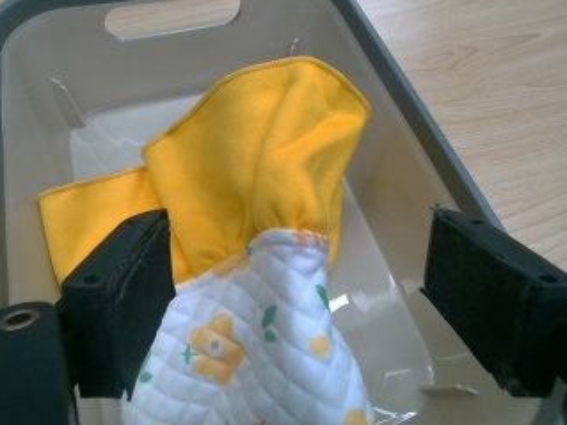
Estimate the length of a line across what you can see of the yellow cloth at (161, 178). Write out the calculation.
Physical span ~ 14.2 cm
Edges: (43, 192), (349, 156)
Span in the image = sqrt((349 - 43)**2 + (192 - 156)**2) = 308 px
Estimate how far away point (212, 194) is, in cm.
18.6
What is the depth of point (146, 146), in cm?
20.0
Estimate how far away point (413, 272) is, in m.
0.215
